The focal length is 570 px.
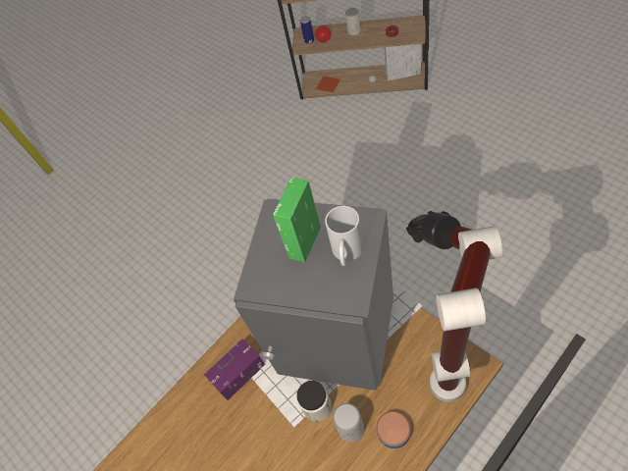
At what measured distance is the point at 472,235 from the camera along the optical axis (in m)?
1.20

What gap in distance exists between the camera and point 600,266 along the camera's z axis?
2385mm

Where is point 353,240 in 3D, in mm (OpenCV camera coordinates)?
(80, 11, 1155)

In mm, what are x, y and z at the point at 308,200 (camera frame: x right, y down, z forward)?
(-11, -70, 1154)

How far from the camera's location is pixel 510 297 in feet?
7.78

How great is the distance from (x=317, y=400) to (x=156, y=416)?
472mm

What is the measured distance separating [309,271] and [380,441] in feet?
1.70

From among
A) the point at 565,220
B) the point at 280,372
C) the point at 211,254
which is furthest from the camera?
the point at 211,254

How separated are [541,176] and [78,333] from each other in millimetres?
2242

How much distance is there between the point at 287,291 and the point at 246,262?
0.12 meters

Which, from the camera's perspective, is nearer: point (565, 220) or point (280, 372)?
point (280, 372)

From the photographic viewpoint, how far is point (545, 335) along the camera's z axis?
226.8cm

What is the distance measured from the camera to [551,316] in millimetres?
2303

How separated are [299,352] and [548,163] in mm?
1853

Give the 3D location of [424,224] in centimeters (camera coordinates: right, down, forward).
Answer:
(26.2, -2.7, 136.2)

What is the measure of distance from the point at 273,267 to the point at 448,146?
72.58 inches

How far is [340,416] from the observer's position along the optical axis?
4.469 ft

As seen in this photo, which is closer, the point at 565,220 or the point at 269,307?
the point at 269,307

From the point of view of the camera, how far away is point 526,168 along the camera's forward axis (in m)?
2.70

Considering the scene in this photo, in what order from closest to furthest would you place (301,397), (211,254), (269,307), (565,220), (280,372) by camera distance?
(269,307) → (301,397) → (280,372) → (565,220) → (211,254)

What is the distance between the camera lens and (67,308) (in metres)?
2.67

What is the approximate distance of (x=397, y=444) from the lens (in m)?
1.39
